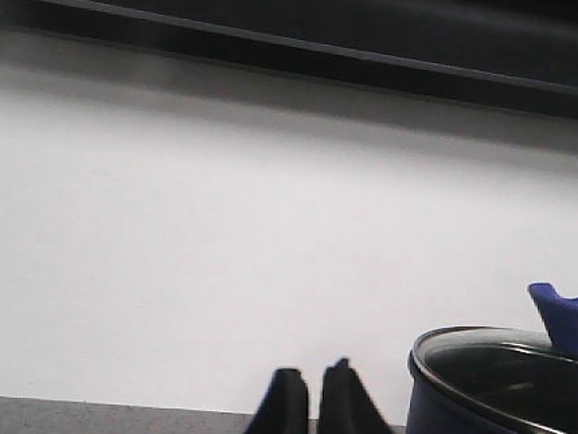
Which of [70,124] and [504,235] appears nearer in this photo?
[70,124]

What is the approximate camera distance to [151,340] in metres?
0.586

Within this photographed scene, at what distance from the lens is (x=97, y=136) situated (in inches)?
21.76

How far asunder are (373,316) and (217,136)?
0.213 m

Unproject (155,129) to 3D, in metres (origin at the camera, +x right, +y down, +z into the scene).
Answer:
(-0.111, -0.072, 0.557)

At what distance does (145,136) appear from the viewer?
557 millimetres

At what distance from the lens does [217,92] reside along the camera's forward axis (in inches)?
21.95

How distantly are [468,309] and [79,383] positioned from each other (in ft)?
1.161

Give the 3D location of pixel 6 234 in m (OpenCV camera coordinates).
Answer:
(-0.232, 0.015, 0.558)

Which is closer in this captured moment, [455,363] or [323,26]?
[455,363]

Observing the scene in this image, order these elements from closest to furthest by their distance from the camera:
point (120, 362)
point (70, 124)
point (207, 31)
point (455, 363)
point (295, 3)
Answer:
1. point (455, 363)
2. point (207, 31)
3. point (295, 3)
4. point (70, 124)
5. point (120, 362)

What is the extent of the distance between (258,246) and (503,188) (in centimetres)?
22.7

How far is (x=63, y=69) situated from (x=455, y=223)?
356 millimetres

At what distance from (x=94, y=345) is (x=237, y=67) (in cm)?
26.8

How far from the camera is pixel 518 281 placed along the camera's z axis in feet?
2.001

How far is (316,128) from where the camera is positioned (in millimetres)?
570

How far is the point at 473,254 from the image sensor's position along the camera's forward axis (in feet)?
1.974

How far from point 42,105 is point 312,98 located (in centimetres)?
21.8

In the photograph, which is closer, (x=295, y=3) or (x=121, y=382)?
(x=295, y=3)

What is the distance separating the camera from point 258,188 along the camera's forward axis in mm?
573

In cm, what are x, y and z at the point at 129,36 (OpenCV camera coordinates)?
(-11.3, -12.8, 48.0)

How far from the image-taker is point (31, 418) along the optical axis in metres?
0.549

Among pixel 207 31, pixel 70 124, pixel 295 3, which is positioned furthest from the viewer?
pixel 70 124
